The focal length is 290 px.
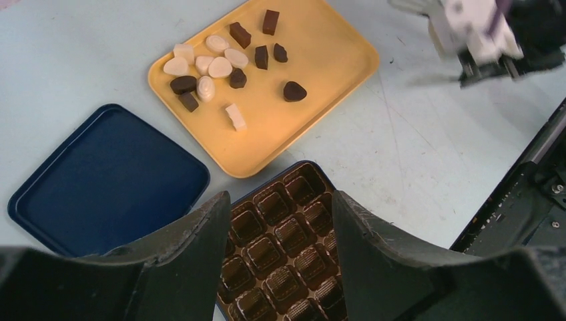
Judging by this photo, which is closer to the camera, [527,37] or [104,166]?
[527,37]

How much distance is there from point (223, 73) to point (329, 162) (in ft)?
0.654

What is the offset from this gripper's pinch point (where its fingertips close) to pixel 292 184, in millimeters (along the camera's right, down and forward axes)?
(12, 12, 216)

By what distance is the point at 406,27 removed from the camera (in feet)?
1.616

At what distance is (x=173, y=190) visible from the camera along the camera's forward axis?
0.380m

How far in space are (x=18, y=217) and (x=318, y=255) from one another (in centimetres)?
37.0

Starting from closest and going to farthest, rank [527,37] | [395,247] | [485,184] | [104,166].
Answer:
[395,247]
[527,37]
[104,166]
[485,184]

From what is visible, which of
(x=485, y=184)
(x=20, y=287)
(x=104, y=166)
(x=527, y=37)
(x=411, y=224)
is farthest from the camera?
(x=485, y=184)

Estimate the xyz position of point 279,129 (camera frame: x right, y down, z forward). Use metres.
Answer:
(-0.007, -0.046, 0.418)

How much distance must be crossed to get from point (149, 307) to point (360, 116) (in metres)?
0.418

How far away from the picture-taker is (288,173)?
35.2 centimetres

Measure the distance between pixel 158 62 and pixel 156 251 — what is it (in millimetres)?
402

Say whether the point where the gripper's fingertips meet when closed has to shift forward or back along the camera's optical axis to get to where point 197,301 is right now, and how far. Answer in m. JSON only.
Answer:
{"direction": "back", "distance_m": 0.058}

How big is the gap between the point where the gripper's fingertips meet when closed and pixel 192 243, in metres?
0.069

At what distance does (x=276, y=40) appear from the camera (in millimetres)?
455

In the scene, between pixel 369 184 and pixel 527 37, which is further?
pixel 369 184

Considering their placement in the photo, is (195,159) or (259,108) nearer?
(195,159)

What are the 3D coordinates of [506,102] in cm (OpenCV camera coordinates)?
(37.3, -9.8, 47.7)

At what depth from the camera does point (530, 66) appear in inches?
9.80

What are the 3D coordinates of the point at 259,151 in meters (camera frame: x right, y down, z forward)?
(-0.035, -0.014, 0.406)

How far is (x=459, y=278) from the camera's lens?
0.152 ft

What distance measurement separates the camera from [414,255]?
0.066 meters

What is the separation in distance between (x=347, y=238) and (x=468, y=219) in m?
0.395

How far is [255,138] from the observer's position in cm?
41.1

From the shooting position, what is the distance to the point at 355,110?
44.2 cm

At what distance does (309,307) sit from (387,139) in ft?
0.858

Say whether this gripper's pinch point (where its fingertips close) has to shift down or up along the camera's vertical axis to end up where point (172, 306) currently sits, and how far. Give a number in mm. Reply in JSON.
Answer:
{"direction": "down", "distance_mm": 19}
